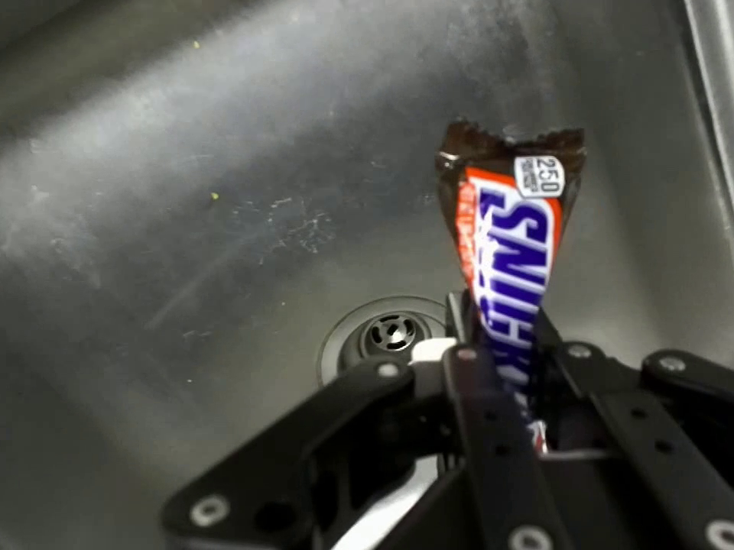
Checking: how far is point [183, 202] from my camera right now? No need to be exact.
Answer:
Looks like 33 cm.
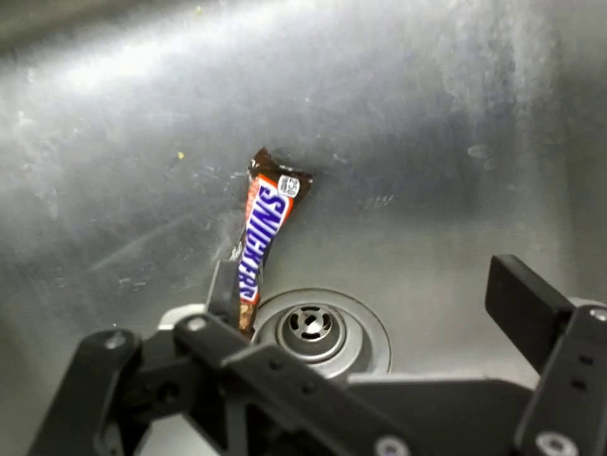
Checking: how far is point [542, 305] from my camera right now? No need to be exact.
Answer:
Looks like 13 cm.
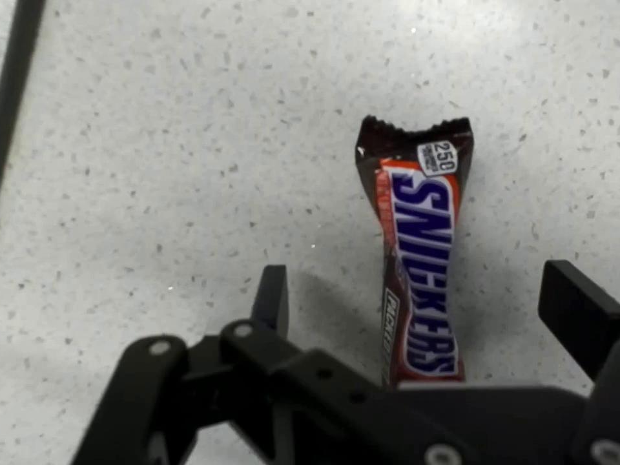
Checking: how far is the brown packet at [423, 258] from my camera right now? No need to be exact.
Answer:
Looks like 15 cm.
